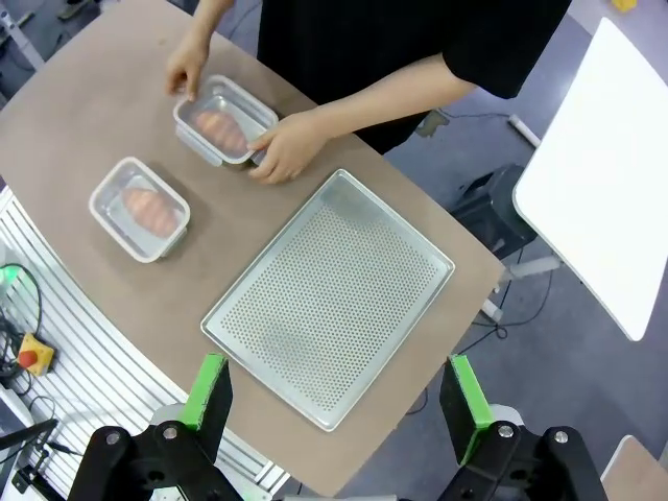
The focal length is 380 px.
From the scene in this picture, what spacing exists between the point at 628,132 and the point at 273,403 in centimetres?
130.7

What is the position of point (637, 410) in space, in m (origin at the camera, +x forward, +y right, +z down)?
(1.757, 1.992, 1.004)

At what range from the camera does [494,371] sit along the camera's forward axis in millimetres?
1649

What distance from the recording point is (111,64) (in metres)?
0.70

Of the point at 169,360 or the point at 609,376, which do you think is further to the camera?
the point at 609,376

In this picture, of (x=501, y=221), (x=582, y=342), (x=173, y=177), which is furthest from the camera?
(x=582, y=342)

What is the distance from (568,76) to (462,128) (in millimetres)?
1158

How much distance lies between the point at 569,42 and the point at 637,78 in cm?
166.1

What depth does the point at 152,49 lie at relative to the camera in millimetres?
720

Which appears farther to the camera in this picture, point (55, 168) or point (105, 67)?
point (105, 67)

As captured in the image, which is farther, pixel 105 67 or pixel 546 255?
pixel 546 255

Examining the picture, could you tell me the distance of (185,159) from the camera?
693 millimetres

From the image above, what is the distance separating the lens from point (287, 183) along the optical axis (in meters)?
0.71

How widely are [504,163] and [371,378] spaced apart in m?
1.63

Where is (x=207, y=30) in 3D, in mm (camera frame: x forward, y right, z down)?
(591, -240, -427)

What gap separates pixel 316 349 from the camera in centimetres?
67.0

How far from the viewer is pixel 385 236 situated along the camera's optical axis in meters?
0.73

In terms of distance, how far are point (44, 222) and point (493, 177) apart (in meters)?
1.46

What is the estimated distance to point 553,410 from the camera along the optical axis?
1664 mm

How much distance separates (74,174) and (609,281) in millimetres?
1299

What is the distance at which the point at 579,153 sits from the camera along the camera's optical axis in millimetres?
855

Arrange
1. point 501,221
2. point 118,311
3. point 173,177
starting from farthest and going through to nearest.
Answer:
point 501,221
point 173,177
point 118,311

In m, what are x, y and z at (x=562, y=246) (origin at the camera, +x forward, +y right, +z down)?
(0.793, 0.544, -0.028)
